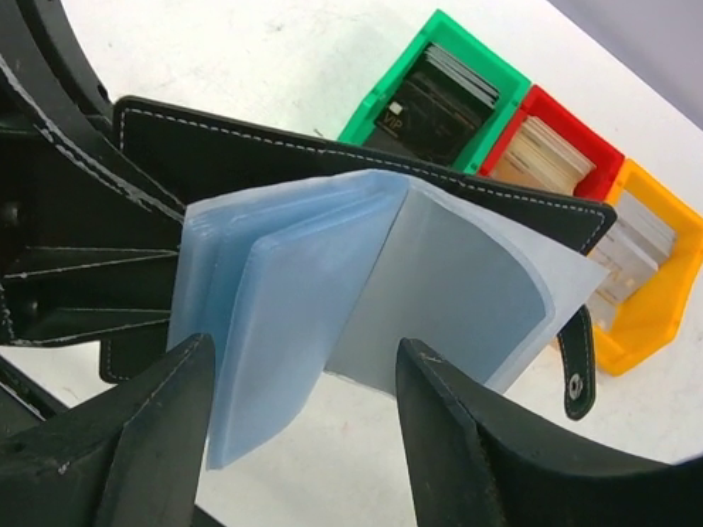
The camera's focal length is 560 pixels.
[request] I want the depth gap: how far behind the surface at 131,473 is the surface at 108,309?
[reply] approximately 3.5 inches
[request] Which is closer to where the photo was taken from, the surface at 702,143 or the surface at 90,454?
[reply] the surface at 90,454
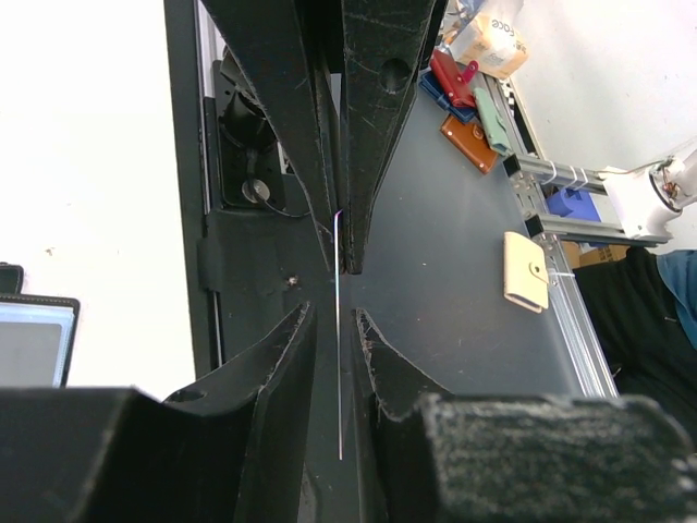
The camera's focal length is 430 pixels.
[request] Which is closer to where the photo was taken from, the surface at 657,177 or the surface at 137,302?
[reply] the surface at 137,302
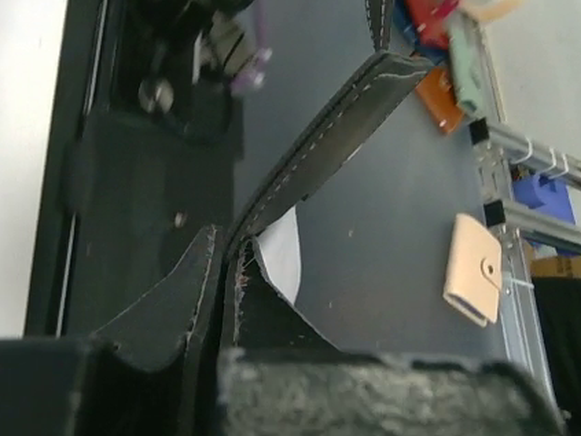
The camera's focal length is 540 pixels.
[request] Which is closer to where the photo was taken from, the surface at 463,3 or the surface at 447,332?
[reply] the surface at 447,332
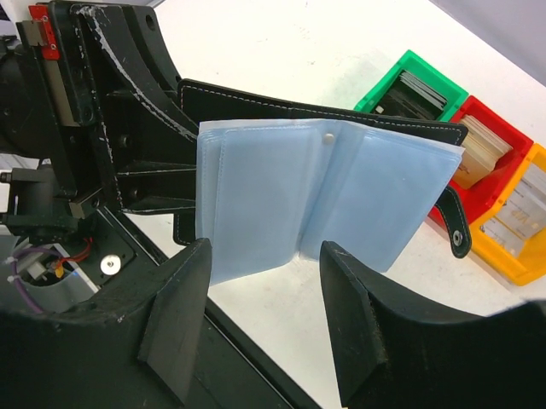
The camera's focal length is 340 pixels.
[request] Which is closer to where the photo was taken from, the surface at 242,292 or the surface at 340,66?
[reply] the surface at 242,292
